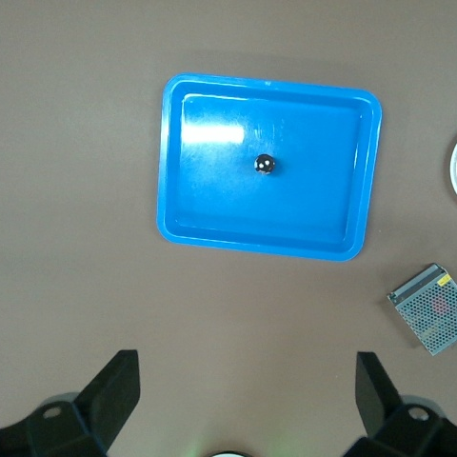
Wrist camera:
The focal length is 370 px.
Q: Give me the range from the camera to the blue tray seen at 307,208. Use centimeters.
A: Somewhere near 60.9 centimeters.
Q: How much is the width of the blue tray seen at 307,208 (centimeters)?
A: Looks like 33.3 centimeters.
